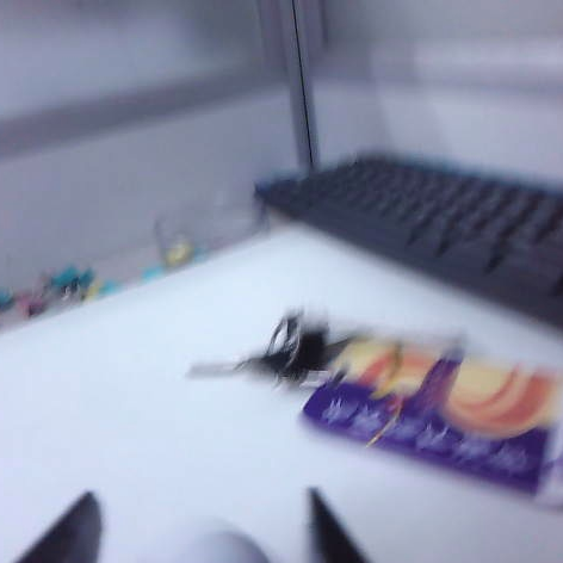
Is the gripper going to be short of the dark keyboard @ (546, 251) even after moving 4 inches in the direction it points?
Yes.
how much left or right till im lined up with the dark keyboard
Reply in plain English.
For the fingers to line up with the dark keyboard, the hand should shift 6.4 inches right.
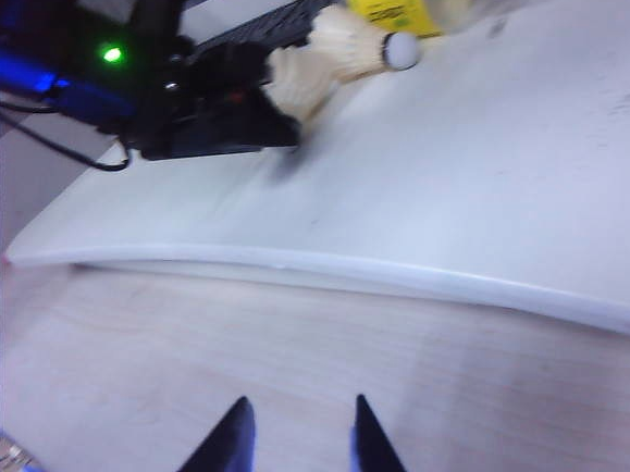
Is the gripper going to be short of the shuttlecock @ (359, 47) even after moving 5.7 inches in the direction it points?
Yes.
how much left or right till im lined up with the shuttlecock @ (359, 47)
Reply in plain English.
For the fingers to line up with the shuttlecock @ (359, 47), the hand should shift 0.3 inches right.
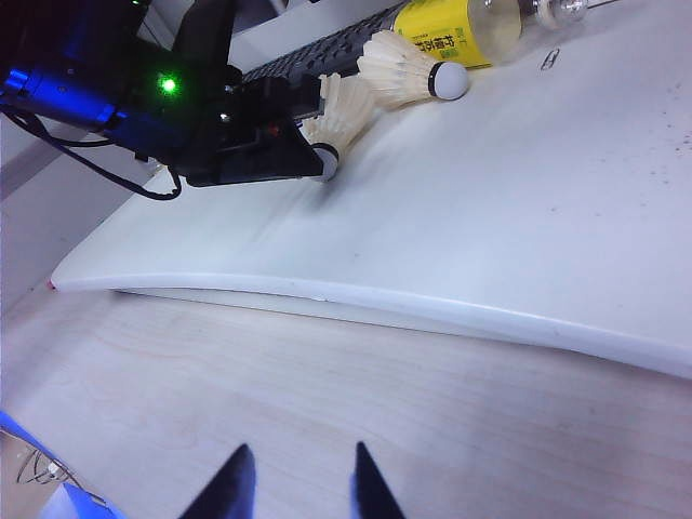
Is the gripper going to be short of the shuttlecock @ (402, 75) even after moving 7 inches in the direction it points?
Yes.
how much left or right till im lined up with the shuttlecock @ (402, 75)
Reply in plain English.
For the fingers to line up with the shuttlecock @ (402, 75), the hand should shift 1.6 inches right.
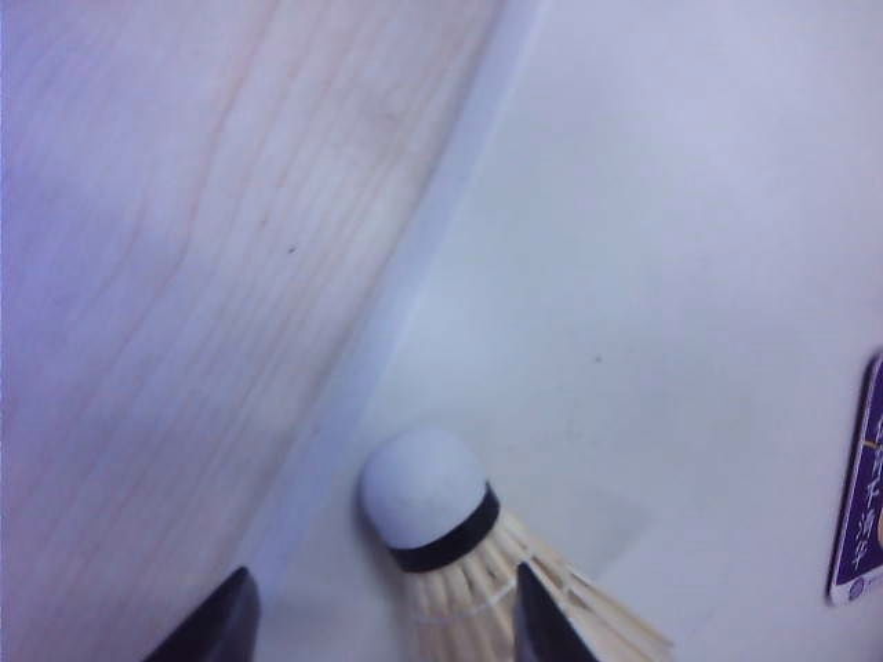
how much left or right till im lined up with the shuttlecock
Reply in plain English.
For the fingers to line up with the shuttlecock, the hand should shift 0.4 inches right.
